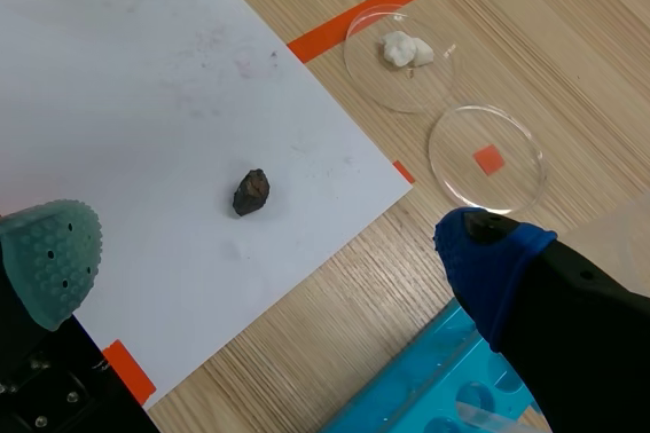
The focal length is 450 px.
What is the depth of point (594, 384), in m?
0.072
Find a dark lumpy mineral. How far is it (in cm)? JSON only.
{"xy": [250, 197], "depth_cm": 25.5}
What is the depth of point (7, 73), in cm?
26.8
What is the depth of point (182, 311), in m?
0.245
